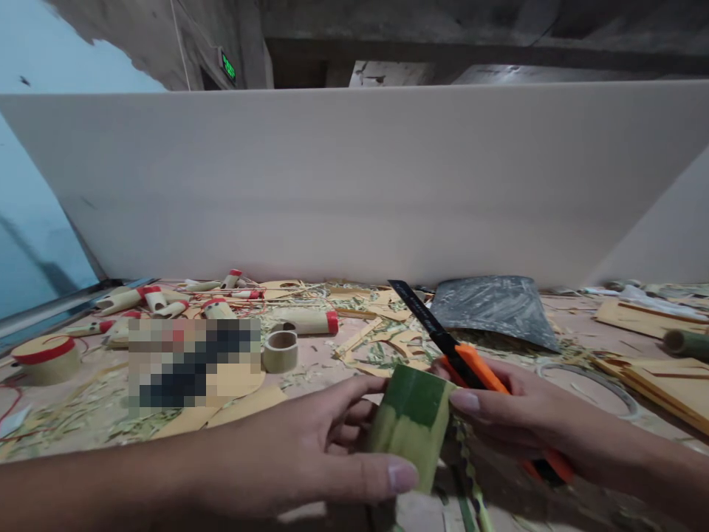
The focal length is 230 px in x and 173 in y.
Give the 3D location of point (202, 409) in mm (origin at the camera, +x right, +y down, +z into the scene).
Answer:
(-159, 200, 224)

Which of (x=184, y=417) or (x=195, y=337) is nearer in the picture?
(x=184, y=417)

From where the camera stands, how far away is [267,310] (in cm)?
44.5

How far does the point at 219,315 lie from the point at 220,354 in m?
0.094

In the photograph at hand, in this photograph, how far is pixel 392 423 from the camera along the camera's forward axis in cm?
16.1

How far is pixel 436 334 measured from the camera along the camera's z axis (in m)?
0.217

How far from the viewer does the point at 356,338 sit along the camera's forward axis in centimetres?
36.0

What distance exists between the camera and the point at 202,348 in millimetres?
316

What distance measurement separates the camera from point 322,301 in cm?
49.1

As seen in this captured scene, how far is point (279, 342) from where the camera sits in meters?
0.316

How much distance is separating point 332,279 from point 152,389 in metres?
0.415

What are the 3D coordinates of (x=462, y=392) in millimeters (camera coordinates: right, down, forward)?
(78, 123, 176)

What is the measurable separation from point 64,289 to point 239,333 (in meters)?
0.658

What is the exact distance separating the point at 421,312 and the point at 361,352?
174 mm

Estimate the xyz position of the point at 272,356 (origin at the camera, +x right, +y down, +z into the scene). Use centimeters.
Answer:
(-10.5, 15.3, 28.1)

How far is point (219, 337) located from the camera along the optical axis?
13.36 inches

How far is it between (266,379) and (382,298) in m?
0.297

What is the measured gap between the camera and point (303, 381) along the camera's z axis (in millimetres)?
277

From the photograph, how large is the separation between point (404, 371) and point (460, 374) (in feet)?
0.168

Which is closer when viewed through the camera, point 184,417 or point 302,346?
point 184,417
